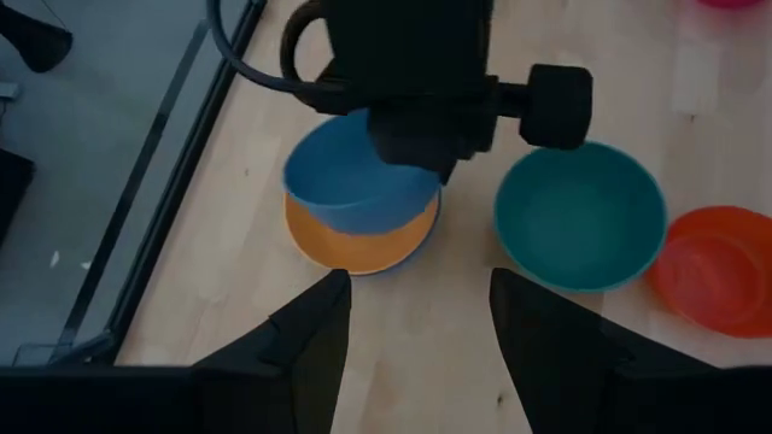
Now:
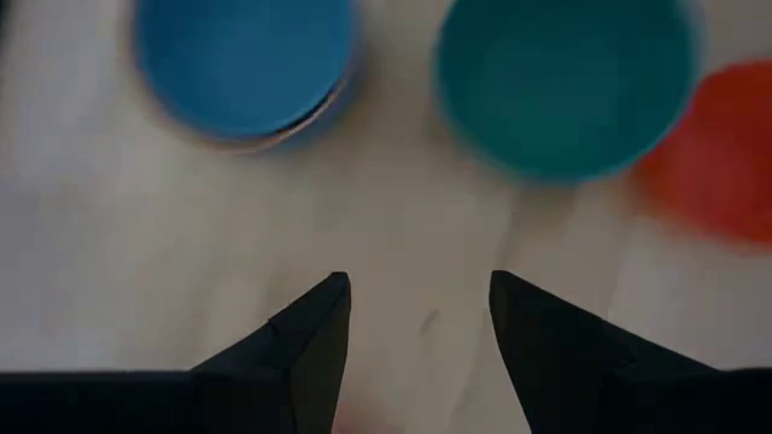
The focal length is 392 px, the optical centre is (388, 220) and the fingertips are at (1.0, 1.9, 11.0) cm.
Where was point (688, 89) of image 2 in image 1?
[662, 232]
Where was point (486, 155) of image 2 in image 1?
[533, 277]
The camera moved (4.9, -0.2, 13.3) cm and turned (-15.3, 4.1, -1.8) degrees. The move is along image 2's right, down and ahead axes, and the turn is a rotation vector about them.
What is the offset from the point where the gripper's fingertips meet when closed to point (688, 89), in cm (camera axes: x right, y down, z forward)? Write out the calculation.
Same point in image 1: (662, 232)
Lens distortion: small
Without the rotation = (662, 232) rotated by (15.3, -4.1, 1.8) degrees = (629, 136)
Parallax in x = 629 - 688 = -59 px
Pixels from centre = 629 - 388 = 241 px
Depth = (focal length * move right - pixels from centre * move ahead) / parallax = (392 * 4.9 - 241 * 13.3) / (-59) = (1920.8 - 3205.3) / (-59) = -1284.5 / (-59) = 21.8 cm
Right of the camera: about 16.9 cm
Down from the camera: about -7.4 cm
From the fingertips = (right, down, depth) - fingertips = (16.9, -7.4, 21.8) - (1.0, 1.9, 11.0) = (15.9, -9.3, 10.8) cm
Is that point where the fingertips would close? no
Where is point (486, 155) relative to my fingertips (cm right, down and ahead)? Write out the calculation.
Same point in image 1: (533, 277)
Lens distortion: small
Without the rotation = (533, 277) rotated by (15.3, -4.1, 1.8) degrees = (501, 176)
Parallax in y = 176 - 155 = 21 px
Pixels from centre = 176 - 220 = -44 px
Depth = (focal length * move down - pixels from centre * move ahead) / parallax = (392 * (-0.2) - (-44) * 13.3) / 21 = (-78.4 - (-585.2)) / 21 = 506.8 / 21 = 24.1 cm
Right of the camera = (x - centre x) * depth / focal length = (486 - 388) * 24.1 / 392 = 6.0 cm
Down from the camera = (y - centre y) * depth / focal length = (155 - 220) * 24.1 / 392 = -4.0 cm
From the fingertips = (right, down, depth) - fingertips = (6.0, -4.0, 24.1) - (1.0, 1.9, 11.0) = (5.0, -5.9, 13.1) cm
Is that point where the fingertips would close? no
